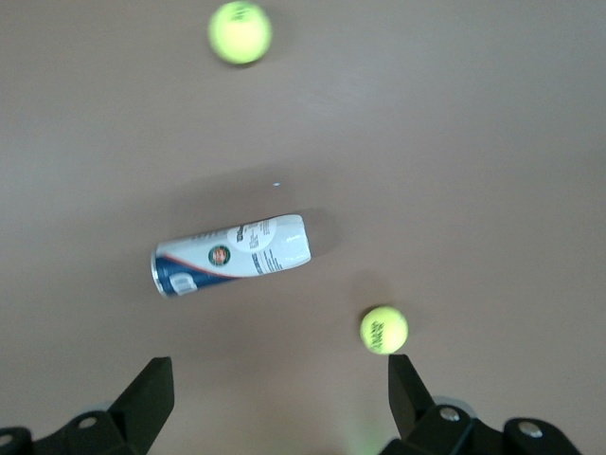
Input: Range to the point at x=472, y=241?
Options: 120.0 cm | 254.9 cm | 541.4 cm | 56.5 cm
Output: 56.5 cm
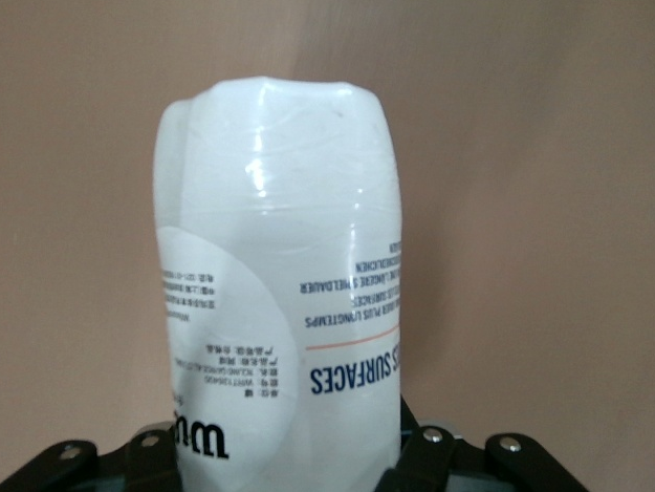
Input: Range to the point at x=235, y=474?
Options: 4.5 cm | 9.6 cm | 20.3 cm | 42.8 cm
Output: 9.6 cm
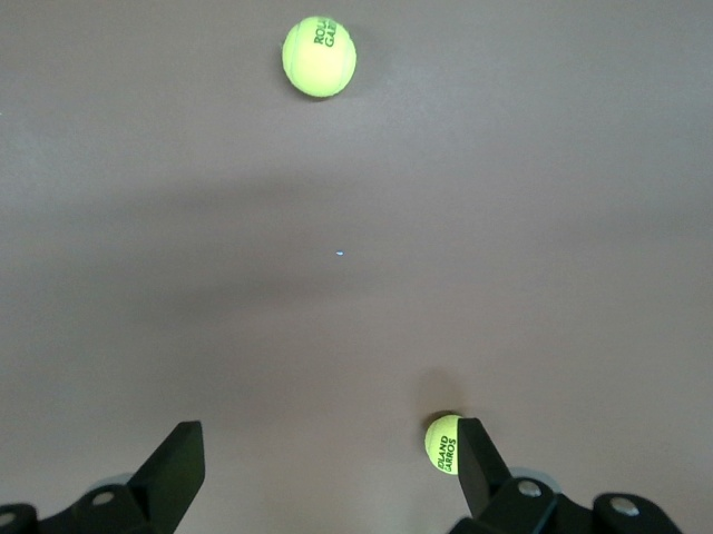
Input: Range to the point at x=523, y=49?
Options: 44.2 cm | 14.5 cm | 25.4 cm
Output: 44.2 cm
